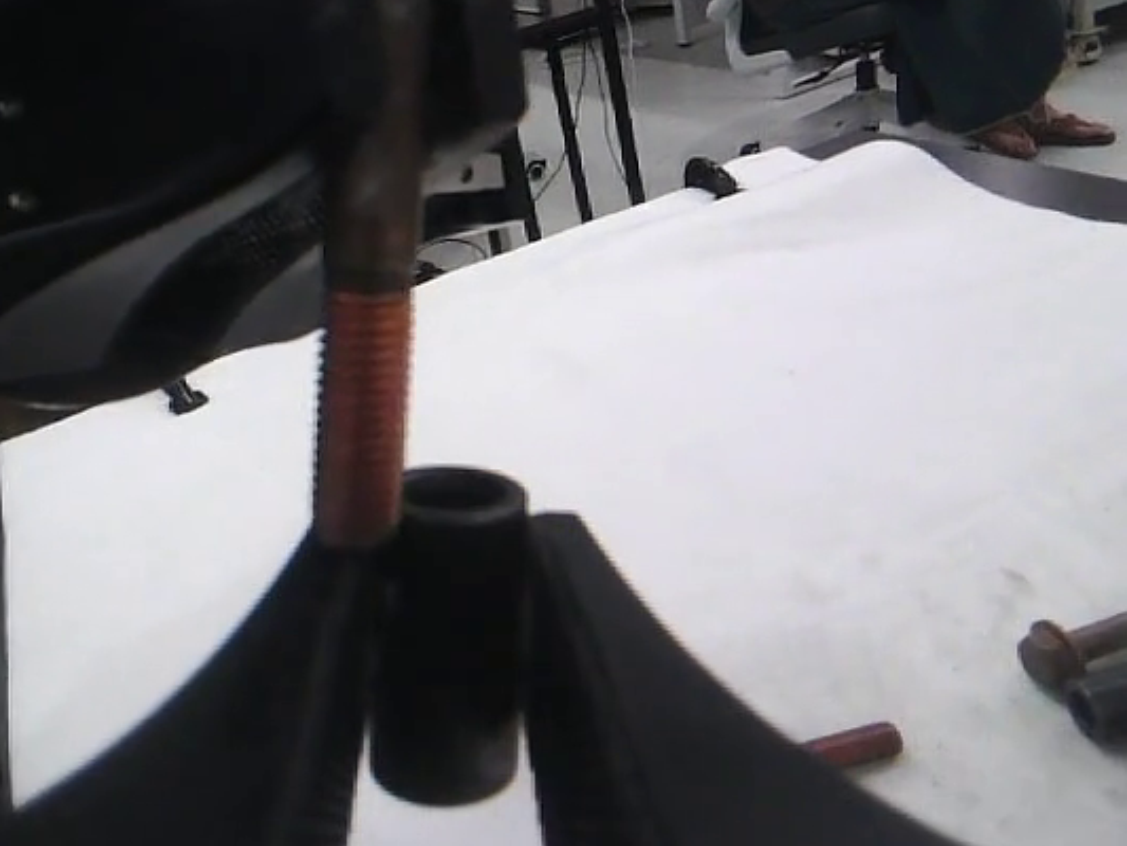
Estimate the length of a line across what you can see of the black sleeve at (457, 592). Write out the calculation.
Physical span: about 3.5 cm
Edge pixels: (437, 807), (469, 468)
Span in the image = sqrt((469 - 437)^2 + (807 - 468)^2) = 341 px
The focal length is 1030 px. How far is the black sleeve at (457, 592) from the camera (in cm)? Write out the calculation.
Depth = focal length * physical span / span in the image = 1030 * 3.5 / 341 = 10.6 cm
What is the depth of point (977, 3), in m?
2.307
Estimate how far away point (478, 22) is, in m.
0.098
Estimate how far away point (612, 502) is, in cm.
44.7
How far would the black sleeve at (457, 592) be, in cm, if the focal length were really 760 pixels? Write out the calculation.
Depth = focal length * physical span / span in the image = 760 * 3.5 / 341 = 7.8 cm
